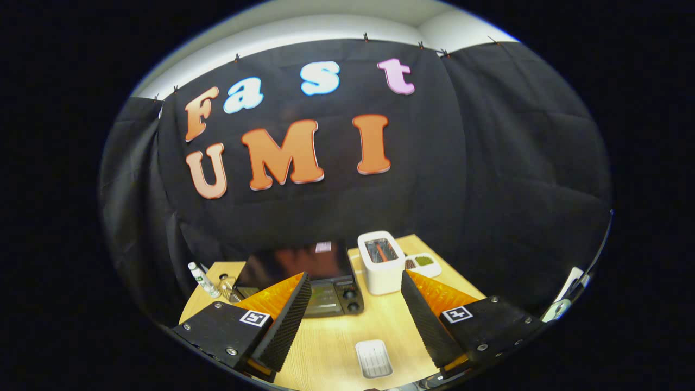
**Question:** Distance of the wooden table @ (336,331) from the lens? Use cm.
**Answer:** 35.3 cm

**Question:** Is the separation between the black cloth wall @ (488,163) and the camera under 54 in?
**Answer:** yes

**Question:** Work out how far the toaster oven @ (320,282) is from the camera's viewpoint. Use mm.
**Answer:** 347 mm

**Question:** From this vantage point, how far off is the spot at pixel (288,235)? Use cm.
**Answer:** 80.6 cm

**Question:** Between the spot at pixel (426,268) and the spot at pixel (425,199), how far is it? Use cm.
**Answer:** 42.9 cm

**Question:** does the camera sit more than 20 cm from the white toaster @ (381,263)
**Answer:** yes

